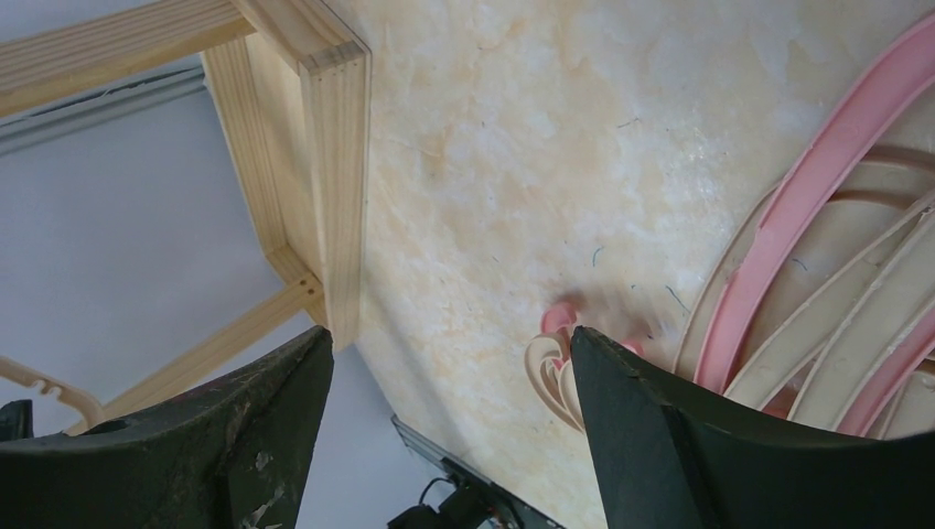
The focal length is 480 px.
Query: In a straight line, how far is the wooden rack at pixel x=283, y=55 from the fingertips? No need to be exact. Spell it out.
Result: twenty-nine centimetres
